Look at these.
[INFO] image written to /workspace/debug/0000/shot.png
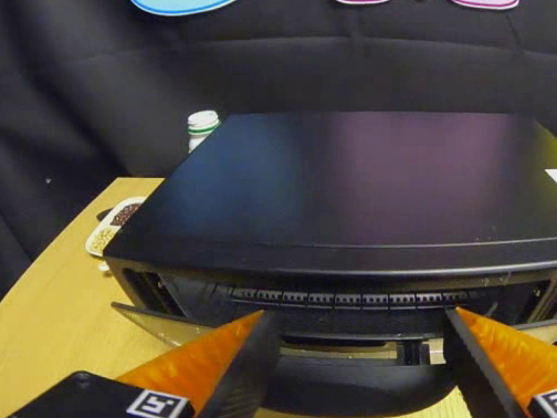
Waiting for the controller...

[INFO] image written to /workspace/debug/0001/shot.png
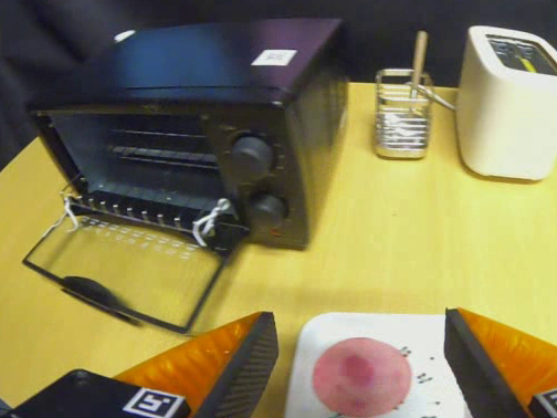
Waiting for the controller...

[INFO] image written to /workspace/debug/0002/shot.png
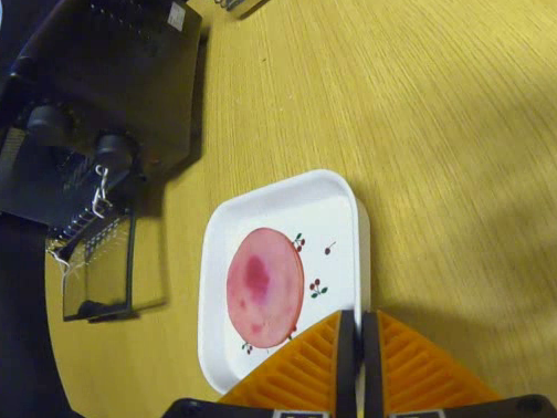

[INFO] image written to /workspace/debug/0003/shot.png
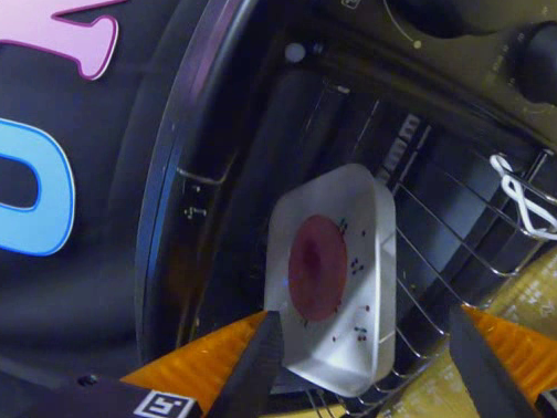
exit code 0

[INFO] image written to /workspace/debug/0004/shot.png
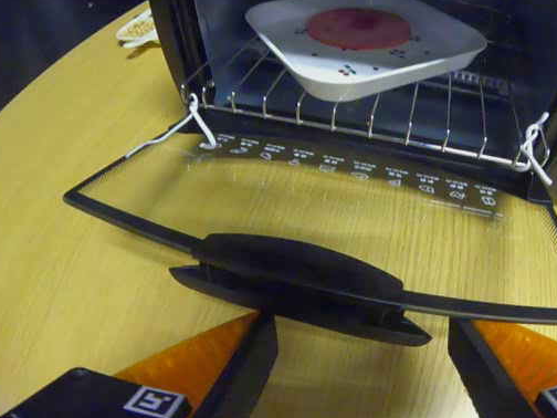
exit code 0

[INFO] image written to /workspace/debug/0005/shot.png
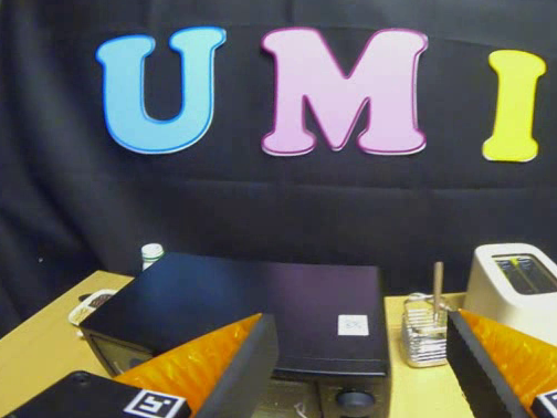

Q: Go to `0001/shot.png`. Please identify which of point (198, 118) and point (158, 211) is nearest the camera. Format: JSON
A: {"value": "point (198, 118)"}
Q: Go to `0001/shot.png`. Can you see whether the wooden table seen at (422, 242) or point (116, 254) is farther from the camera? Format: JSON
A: {"value": "point (116, 254)"}
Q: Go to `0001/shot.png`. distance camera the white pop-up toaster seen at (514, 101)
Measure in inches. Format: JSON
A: {"value_in": 12.5}
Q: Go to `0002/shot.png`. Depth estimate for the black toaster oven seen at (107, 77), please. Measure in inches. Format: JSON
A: {"value_in": 10.3}
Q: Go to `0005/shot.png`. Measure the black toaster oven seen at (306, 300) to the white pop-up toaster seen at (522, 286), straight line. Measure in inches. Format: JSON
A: {"value_in": 12.0}
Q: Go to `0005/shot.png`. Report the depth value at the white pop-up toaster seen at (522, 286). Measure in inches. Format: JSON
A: {"value_in": 16.3}
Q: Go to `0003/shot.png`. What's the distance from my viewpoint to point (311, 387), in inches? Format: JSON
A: {"value_in": 9.0}
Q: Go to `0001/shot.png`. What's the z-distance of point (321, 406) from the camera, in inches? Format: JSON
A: {"value_in": 9.8}
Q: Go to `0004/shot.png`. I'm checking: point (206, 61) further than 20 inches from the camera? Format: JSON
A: {"value": false}
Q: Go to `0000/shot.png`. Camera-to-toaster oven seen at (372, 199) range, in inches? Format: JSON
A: {"value_in": 7.9}
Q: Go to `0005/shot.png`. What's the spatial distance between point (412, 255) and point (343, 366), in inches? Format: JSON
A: {"value_in": 24.0}
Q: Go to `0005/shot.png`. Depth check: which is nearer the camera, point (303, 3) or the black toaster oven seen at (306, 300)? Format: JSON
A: {"value": "black toaster oven seen at (306, 300)"}
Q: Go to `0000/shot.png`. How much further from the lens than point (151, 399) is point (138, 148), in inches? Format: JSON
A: {"value_in": 25.6}
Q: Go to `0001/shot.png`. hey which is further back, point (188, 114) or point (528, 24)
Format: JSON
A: {"value": "point (528, 24)"}
